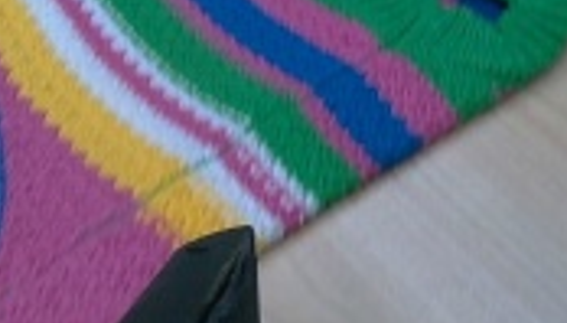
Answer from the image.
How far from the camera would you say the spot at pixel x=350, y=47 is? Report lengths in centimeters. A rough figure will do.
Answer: around 21cm
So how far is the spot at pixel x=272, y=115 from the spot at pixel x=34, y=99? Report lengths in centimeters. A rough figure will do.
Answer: around 6cm
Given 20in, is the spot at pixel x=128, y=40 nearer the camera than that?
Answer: yes
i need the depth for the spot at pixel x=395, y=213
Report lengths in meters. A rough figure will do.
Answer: around 0.18m
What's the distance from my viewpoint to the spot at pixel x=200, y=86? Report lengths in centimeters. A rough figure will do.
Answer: around 20cm
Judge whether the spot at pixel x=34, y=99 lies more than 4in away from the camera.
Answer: yes
